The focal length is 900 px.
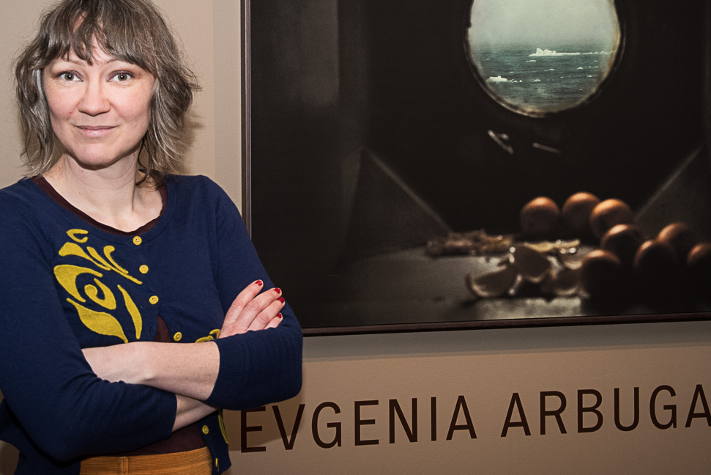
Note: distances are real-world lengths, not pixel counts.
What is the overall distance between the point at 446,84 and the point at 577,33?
0.39 m

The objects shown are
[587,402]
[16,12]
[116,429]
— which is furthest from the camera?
[587,402]

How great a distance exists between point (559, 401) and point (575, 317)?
0.82ft

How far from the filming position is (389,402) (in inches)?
96.0

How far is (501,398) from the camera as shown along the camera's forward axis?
2497mm

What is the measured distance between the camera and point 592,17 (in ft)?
7.93

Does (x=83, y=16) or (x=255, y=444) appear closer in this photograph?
(x=83, y=16)

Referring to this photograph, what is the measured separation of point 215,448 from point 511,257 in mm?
1133

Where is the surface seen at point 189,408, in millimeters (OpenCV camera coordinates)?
(-272, 279, 1481)

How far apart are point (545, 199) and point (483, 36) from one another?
46cm

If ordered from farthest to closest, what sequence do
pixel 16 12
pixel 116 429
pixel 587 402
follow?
pixel 587 402 → pixel 16 12 → pixel 116 429

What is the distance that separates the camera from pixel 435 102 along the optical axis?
7.71 ft

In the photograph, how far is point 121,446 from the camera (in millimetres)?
1392

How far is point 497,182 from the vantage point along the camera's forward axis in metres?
2.39

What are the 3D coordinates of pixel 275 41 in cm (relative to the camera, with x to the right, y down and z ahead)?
(-20, -49, 226)

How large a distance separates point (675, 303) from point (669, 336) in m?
0.12

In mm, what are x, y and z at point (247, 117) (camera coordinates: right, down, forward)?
(-269, -300, 2246)

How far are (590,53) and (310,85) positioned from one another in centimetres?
76

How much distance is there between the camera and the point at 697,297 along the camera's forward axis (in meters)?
2.52

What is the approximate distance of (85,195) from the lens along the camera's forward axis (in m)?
1.54

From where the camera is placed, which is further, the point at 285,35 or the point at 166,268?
the point at 285,35

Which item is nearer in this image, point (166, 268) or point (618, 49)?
point (166, 268)

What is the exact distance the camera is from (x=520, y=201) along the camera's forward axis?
2406 mm
